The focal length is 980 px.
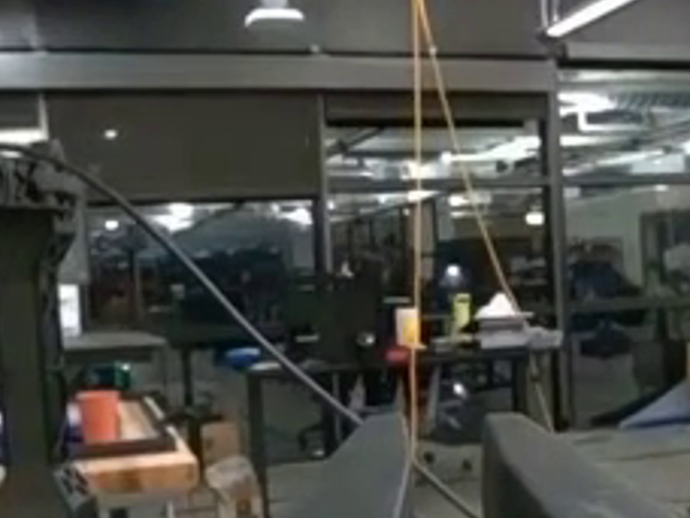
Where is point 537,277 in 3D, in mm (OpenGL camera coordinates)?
(1061, -101, -5407)

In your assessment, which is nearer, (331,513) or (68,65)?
(331,513)

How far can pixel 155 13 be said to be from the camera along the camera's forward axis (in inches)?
203.21

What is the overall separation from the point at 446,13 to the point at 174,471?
4143 mm

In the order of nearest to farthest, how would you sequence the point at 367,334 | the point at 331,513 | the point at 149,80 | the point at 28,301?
the point at 331,513, the point at 28,301, the point at 367,334, the point at 149,80

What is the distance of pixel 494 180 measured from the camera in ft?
17.742

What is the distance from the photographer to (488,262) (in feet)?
17.447

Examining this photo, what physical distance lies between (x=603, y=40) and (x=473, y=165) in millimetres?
1021

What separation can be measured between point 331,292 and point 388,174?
94.7 centimetres

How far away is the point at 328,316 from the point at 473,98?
158.8 centimetres

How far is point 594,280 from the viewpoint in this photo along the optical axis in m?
5.464

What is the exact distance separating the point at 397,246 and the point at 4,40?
88.64 inches

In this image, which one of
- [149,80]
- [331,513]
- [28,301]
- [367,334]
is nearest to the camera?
[331,513]

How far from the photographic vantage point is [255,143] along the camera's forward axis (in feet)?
17.104

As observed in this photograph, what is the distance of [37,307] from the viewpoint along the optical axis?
27.98 inches

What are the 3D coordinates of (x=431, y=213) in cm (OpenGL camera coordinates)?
(47.1, 24.3, -534.7)

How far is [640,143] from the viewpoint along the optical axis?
555.1cm

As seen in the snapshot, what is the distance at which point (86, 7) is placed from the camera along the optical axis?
5.102 meters

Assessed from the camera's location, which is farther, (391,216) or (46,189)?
(391,216)

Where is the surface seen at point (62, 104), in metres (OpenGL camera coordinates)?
(-1.425, 0.778, -5.068)

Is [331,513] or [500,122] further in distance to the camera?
[500,122]

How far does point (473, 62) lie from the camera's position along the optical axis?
17.806ft

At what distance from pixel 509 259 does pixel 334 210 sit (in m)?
1.000
